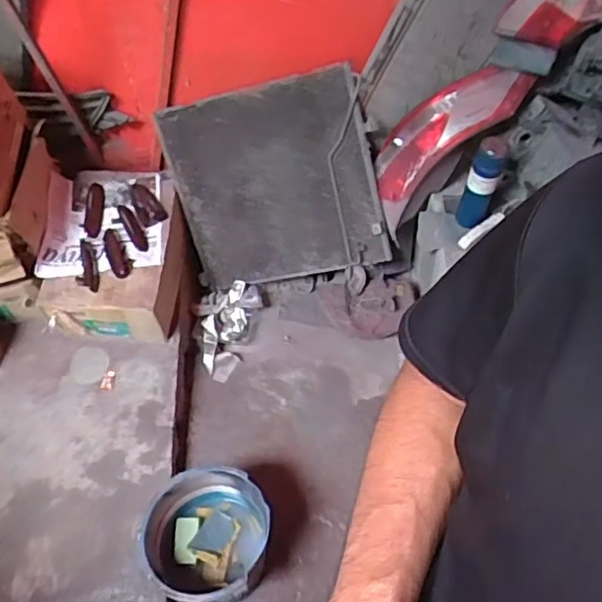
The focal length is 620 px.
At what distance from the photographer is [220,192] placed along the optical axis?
5.094 feet

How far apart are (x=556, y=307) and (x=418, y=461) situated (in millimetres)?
197

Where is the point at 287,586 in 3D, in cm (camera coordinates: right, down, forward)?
(-2.8, 60.7, 131.4)

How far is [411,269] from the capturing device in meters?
1.568

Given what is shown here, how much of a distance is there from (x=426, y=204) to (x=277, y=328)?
1.699ft

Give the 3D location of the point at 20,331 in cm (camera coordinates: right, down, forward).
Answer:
(-77.1, 8.4, 169.5)

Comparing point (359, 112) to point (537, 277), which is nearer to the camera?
point (537, 277)

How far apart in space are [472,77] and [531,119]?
0.464 ft

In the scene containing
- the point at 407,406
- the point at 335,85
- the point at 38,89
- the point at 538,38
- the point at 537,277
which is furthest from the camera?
the point at 38,89

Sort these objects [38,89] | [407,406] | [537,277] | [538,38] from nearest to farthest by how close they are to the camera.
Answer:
[537,277] < [407,406] < [538,38] < [38,89]

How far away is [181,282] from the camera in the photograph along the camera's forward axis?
157.3 centimetres

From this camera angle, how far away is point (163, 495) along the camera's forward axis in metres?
1.274

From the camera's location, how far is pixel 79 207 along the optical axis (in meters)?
1.580

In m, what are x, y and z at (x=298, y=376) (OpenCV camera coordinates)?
(-0.006, 0.192, 1.580)

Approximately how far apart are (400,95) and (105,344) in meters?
0.947

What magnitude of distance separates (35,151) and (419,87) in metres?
0.913

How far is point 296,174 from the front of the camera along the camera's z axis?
4.805 ft

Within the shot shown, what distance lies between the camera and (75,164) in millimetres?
1673

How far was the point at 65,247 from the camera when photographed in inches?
60.65

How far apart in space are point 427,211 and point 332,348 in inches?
17.06

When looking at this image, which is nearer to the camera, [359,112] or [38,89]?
[359,112]

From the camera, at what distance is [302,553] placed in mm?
1343
